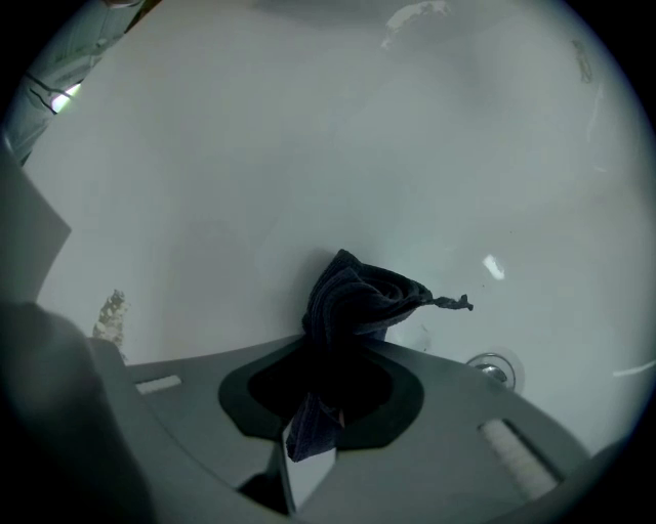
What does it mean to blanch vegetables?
Boil briefly, then cool in ice water
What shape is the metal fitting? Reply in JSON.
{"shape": "round"}
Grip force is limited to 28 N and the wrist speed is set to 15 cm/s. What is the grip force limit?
28 N
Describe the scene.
A grey gripper with a dark central opening reaches over a smooth, pale, glossy surface like a basin or tub. A crumpled dark cloth is at the gripper's centre, and a round metal fitting sits to the right. Some worn or stained patches mark the pale surface.
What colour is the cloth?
The cloth is dark navy blue.
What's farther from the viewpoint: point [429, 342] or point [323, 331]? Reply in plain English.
The more distant is point [429, 342].
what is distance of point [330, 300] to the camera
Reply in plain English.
Around 0.10m.
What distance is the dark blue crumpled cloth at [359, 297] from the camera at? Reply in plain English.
Close to 0.10m.
